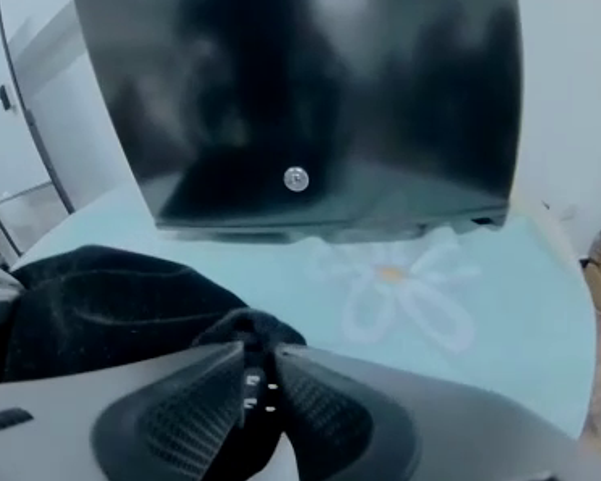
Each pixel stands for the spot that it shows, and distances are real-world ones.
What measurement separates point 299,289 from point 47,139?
5.677ft

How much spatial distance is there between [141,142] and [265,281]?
19.9 centimetres

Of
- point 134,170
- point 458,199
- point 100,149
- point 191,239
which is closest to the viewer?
point 458,199

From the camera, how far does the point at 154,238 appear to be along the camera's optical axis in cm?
33.2

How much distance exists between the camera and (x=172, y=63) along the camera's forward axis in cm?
16.1

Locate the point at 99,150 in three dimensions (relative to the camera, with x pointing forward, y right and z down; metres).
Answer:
(0.912, -0.991, -0.446)

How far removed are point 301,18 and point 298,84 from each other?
0.05 metres

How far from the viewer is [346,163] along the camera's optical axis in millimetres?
198

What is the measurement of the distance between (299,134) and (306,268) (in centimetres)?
11.9

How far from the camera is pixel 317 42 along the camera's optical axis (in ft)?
0.48

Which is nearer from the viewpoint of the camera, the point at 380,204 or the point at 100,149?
the point at 380,204

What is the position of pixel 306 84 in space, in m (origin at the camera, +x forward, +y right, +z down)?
(0.165, 0.007, -0.117)

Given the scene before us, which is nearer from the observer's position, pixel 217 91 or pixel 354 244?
pixel 217 91

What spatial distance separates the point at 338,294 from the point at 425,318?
0.07m

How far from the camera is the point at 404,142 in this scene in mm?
182

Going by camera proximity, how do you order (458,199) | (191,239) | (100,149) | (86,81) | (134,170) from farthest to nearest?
(100,149) → (86,81) → (191,239) → (134,170) → (458,199)

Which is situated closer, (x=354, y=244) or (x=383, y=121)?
(x=383, y=121)

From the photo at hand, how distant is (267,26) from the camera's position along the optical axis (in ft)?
0.46

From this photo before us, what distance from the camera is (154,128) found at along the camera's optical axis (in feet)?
0.66

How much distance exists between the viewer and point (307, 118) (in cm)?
18.0

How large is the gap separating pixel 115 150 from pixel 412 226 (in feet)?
4.11

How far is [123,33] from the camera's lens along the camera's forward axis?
0.471 feet

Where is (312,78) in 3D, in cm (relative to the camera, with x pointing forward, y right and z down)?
(16.1, 1.2, -12.0)
